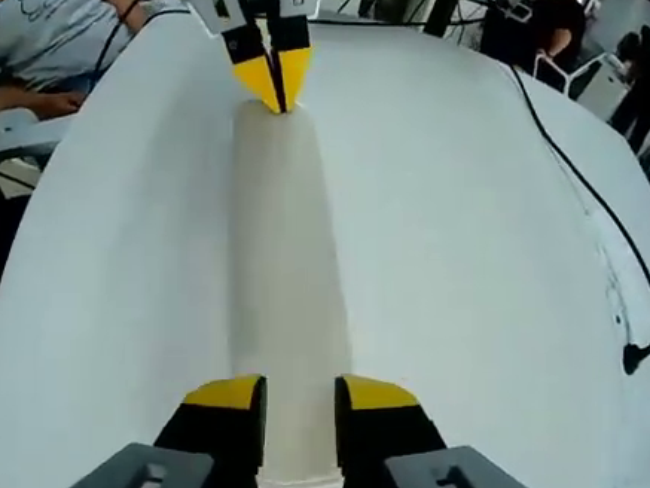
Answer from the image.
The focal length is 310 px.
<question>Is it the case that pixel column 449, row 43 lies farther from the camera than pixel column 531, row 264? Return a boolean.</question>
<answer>True</answer>
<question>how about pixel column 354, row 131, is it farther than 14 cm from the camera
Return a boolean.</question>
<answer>True</answer>
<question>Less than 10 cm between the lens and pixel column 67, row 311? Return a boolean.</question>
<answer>False</answer>
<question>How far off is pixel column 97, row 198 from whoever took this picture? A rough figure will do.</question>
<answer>About 18 cm from the camera.</answer>
